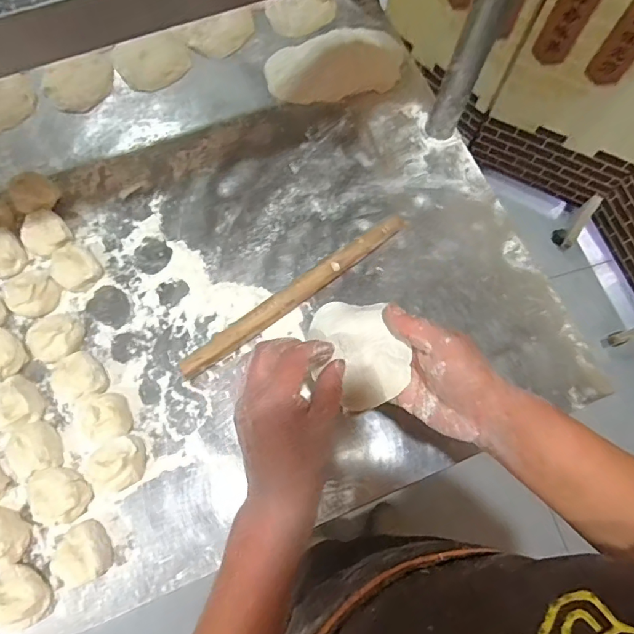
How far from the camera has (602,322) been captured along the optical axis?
4.627 feet

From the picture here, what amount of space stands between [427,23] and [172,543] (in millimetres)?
1171

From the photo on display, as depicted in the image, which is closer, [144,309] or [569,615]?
[569,615]

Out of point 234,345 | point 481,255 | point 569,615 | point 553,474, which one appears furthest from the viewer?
point 481,255

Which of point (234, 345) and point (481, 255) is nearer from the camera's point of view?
point (234, 345)

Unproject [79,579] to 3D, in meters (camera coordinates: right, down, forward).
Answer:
(-0.214, 0.236, 0.427)

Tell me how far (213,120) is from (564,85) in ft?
2.854

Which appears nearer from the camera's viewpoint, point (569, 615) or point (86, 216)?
point (569, 615)

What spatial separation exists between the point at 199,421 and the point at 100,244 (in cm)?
24.4

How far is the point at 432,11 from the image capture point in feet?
3.492

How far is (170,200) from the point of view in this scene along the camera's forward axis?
58.4 cm

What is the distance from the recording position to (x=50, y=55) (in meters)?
0.690

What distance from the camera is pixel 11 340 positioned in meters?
0.498

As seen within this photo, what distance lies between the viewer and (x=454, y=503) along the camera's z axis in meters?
1.268

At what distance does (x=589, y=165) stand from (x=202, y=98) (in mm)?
1079

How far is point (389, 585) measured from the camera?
0.355m

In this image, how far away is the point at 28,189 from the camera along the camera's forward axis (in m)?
0.554

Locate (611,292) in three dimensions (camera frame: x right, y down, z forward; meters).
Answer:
(0.896, -0.074, 1.442)

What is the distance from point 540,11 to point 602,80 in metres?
0.204

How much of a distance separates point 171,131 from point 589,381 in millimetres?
593

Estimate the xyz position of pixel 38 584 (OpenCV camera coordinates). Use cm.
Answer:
(-25.7, 24.7, 43.8)

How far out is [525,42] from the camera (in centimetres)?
102.8

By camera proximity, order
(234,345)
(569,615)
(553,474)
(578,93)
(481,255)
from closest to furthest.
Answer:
(569,615) → (553,474) → (234,345) → (481,255) → (578,93)
